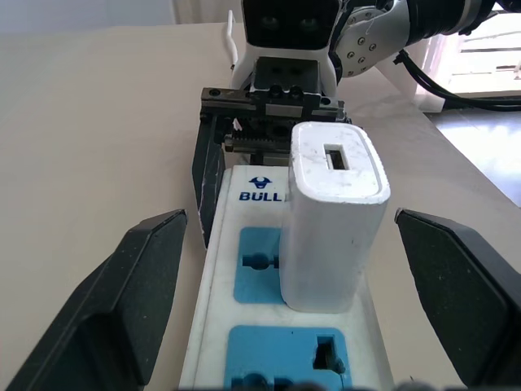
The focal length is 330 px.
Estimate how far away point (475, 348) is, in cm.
6.6
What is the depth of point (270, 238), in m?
0.122
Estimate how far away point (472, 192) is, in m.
0.200
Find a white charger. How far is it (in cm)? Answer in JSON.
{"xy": [330, 216], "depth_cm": 7.7}
